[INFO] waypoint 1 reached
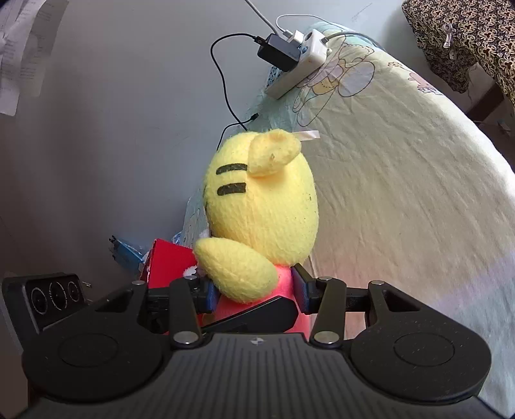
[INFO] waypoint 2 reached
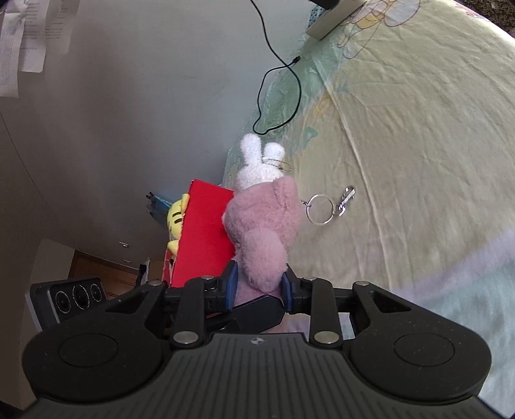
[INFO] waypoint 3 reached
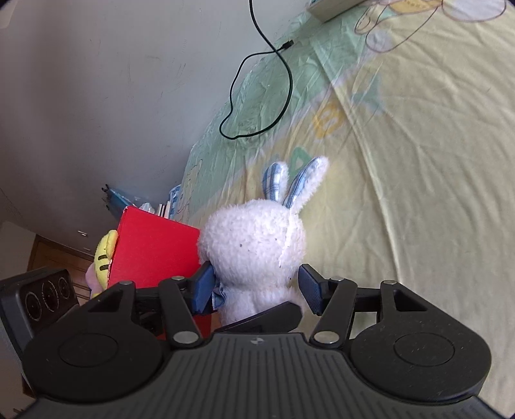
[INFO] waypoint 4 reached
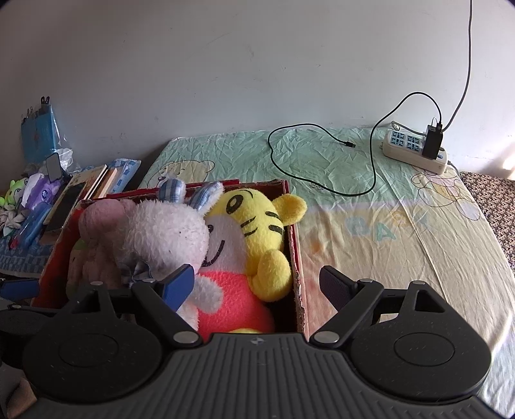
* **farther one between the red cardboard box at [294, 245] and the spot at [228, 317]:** red cardboard box at [294, 245]
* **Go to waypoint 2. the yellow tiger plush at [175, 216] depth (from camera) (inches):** 14
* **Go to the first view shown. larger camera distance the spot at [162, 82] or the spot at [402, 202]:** spot at [162, 82]
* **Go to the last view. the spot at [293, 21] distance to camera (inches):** 17
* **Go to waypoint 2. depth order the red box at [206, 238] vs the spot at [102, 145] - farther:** spot at [102, 145]
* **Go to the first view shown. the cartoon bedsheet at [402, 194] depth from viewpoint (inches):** 7
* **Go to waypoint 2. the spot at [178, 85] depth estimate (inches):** 25
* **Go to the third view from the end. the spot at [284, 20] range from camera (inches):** 18
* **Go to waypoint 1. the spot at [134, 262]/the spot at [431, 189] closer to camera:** spot at [431, 189]
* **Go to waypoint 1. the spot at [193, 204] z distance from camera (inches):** 32
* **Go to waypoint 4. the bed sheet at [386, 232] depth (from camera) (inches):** 14
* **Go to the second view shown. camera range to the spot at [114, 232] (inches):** 64
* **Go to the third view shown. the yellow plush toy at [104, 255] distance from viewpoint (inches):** 9
